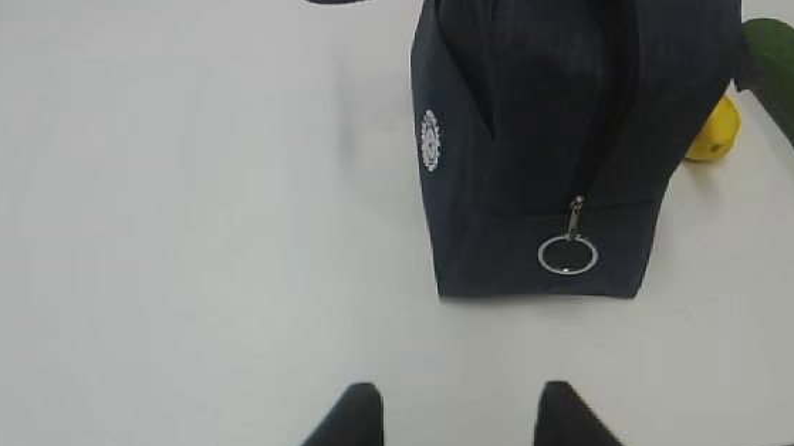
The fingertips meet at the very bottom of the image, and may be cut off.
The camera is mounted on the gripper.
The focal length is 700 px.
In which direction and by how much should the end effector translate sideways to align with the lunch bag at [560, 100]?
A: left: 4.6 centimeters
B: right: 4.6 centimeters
B
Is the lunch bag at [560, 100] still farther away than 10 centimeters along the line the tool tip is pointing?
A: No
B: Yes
B
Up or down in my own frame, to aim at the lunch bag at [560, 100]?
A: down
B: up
B
